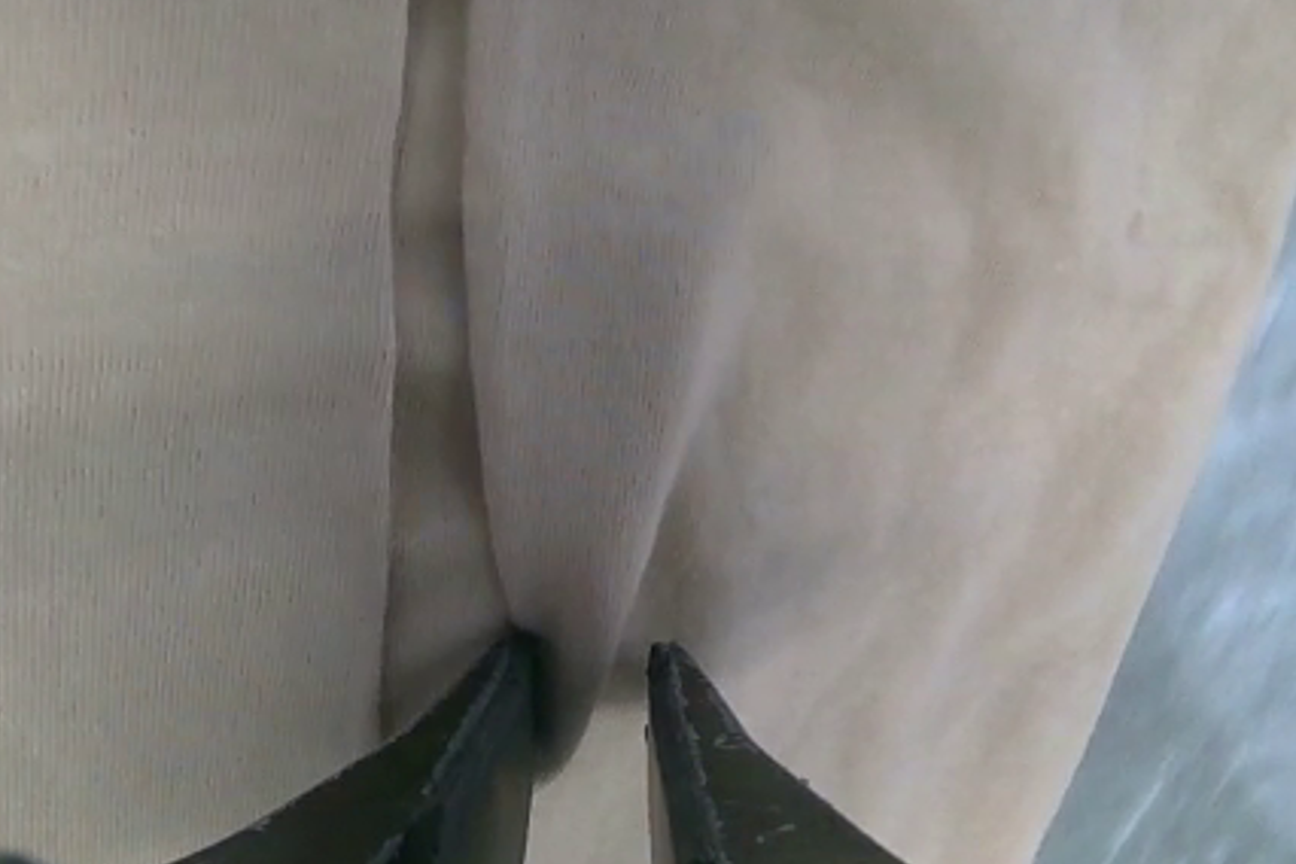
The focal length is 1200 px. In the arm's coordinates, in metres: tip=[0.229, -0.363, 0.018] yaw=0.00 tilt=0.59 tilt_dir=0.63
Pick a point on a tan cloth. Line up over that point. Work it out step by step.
Tan cloth: at (223, 290)
Spot straight below the gripper: (573, 648)
Offset right in the image ~ -0.034 m
Offset up in the image ~ 0.052 m
Image right, in the arm's axes = (cos(yaw), sin(yaw)) = (cos(0.00), sin(0.00)) = (1.000, 0.000)
Image up, in the arm's axes = (-sin(yaw), cos(yaw)) = (0.000, 1.000)
Move = offset right * image right + offset up * image up = -0.034 * (1.000, 0.000) + 0.052 * (0.000, 1.000) = (-0.034, 0.052) m
Target = tip + move = (0.229, -0.363) + (-0.034, 0.052) = (0.195, -0.311) m
Distance to move = sqrt((-0.034)**2 + 0.052**2) = 0.062 m
Lined up before the move (within 0.02 m)? 0.062 >= 0.02, so no
